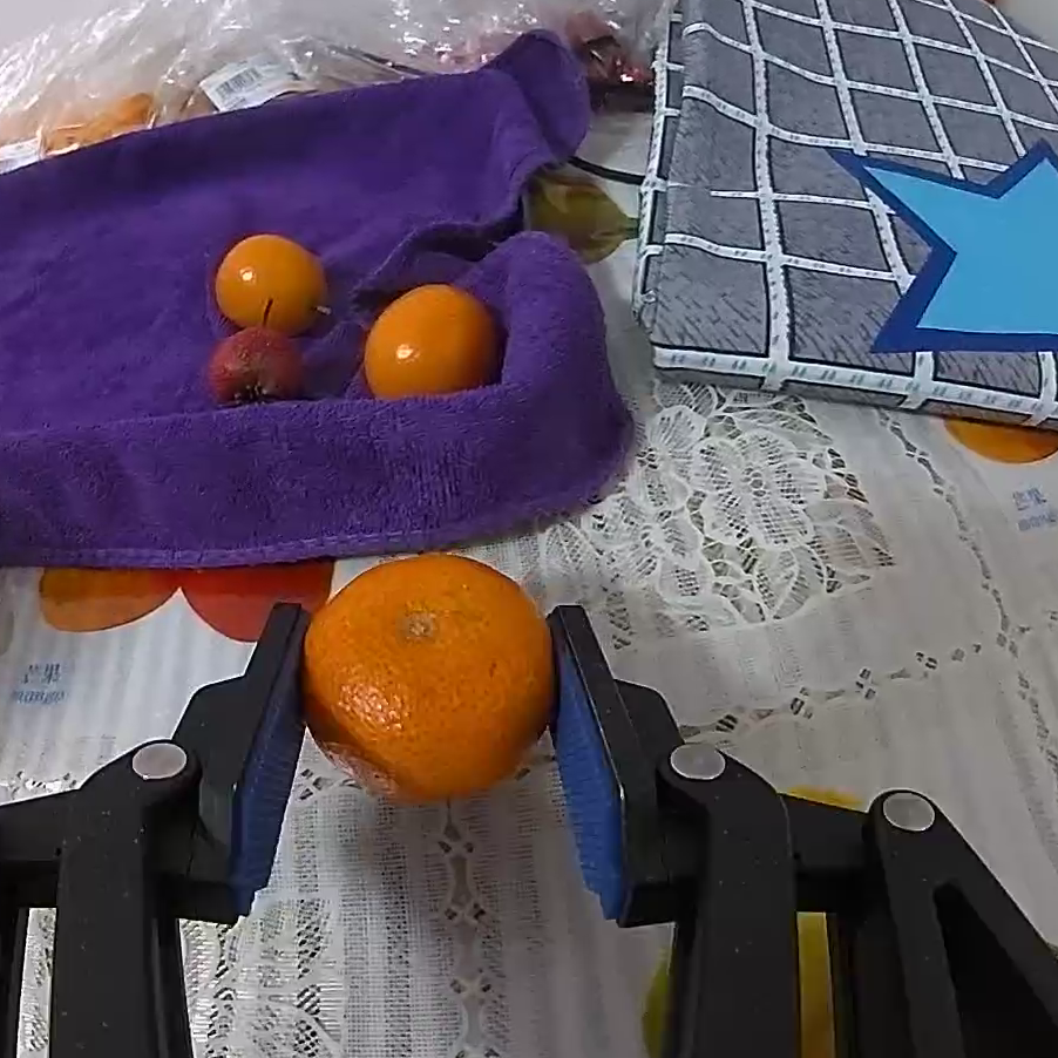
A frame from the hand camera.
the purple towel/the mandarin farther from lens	purple towel
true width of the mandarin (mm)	37
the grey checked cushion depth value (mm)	205
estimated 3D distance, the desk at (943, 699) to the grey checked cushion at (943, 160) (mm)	205
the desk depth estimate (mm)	111
